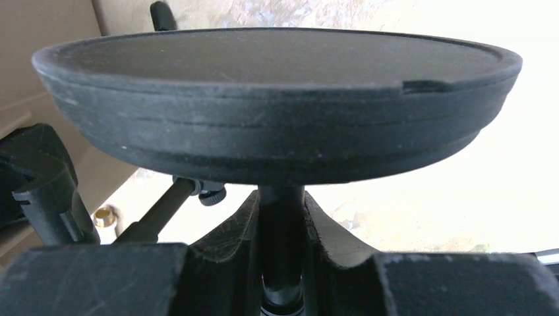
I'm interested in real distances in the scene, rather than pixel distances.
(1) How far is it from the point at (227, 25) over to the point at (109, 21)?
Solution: about 10.0 cm
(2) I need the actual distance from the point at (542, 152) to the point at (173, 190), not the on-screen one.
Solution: about 25.8 cm
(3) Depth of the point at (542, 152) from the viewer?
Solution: about 20.1 cm
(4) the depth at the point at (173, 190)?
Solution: about 18.7 cm
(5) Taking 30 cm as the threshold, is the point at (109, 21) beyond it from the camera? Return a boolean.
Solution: false
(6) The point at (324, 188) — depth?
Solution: about 26.7 cm
